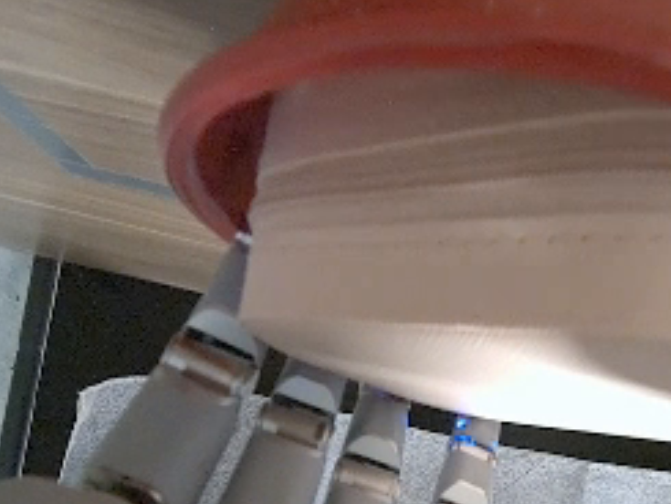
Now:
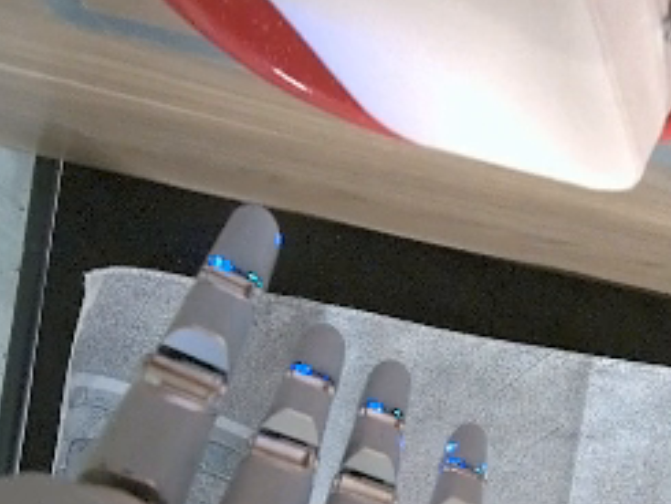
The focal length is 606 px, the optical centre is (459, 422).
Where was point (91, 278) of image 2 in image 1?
[86, 392]
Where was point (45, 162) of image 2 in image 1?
[43, 262]
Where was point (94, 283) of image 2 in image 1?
[89, 397]
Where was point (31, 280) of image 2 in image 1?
[25, 379]
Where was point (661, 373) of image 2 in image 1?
[655, 477]
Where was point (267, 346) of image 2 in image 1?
hidden
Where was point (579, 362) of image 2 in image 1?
[574, 467]
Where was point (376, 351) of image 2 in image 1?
hidden
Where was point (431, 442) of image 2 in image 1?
out of view
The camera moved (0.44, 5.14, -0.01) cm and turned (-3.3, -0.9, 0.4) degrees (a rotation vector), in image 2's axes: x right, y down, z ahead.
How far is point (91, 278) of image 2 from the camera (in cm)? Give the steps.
Match in image 1: (86, 392)
Lens distortion: small, but non-square pixels can throw off triangulation
Depth by eye ~ 42.3 cm
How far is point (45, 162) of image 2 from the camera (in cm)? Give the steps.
Match in image 1: (43, 262)
Lens distortion: small, but non-square pixels can throw off triangulation
Depth by eye ~ 53.6 cm
